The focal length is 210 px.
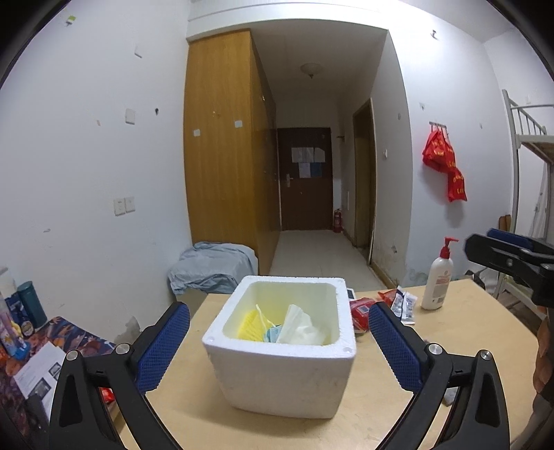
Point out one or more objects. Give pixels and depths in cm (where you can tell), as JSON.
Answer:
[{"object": "blue mask", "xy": [272, 335], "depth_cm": 30.4}, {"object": "foam box", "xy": [280, 350], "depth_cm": 20.3}, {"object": "white mask", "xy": [305, 328], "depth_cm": 33.4}, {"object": "counter", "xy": [450, 346]}]

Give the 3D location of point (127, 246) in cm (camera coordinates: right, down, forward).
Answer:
(-83.2, 3.2, 96.8)

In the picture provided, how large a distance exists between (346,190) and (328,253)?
1307mm

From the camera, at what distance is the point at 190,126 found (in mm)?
1487

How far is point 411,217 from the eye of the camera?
146.4 centimetres

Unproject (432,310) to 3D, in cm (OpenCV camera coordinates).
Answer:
(41.5, 18.8, 44.3)

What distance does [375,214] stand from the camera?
7.489 feet

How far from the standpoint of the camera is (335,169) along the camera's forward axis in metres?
3.86

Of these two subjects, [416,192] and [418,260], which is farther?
[418,260]

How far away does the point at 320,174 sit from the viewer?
12.861ft

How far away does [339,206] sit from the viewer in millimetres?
4060

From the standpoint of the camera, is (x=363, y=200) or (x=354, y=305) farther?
(x=363, y=200)

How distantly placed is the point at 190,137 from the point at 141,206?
2.574 feet

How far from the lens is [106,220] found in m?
0.80

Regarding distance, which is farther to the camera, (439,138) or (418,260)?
(418,260)

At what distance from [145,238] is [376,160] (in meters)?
2.31

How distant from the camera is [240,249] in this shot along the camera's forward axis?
5.426ft

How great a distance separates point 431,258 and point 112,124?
2.49 metres
